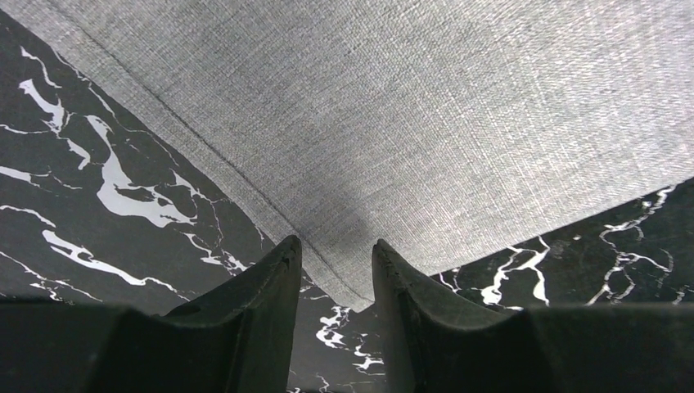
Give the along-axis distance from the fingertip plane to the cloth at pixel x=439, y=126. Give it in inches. Looks like 0.8 in.
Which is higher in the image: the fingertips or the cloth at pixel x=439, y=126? In the image, the cloth at pixel x=439, y=126 appears higher than the fingertips.
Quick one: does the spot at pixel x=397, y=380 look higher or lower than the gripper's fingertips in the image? The spot at pixel x=397, y=380 is lower in the image.
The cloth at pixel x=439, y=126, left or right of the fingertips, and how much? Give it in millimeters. Roughly 39 mm to the right for the cloth at pixel x=439, y=126.
